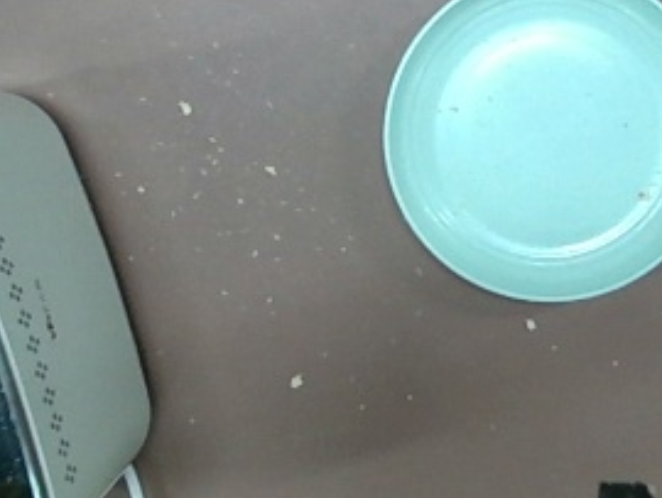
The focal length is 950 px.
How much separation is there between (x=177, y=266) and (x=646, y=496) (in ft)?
1.582

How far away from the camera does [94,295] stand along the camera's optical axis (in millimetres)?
558

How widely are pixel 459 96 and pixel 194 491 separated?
11.93 inches

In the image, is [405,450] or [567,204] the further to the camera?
[405,450]

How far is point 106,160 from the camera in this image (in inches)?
23.59

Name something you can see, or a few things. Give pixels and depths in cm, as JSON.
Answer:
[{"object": "toaster", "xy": [42, 329], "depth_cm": 48.3}]

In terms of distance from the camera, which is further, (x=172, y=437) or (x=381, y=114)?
(x=172, y=437)

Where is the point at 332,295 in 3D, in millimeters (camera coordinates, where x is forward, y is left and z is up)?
(601, -1, -28)

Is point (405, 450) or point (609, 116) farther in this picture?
point (405, 450)

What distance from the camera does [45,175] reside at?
0.541 metres

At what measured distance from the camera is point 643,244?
1.844ft

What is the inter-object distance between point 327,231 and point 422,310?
0.077 m

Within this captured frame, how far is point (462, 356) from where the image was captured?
0.600m

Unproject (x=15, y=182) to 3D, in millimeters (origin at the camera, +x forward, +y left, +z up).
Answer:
(501, 163, 35)

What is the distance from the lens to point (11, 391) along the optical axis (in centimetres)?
44.4

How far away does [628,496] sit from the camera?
14.5cm

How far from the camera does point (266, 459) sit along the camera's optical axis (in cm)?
62.5

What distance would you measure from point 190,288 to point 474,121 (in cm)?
20.6
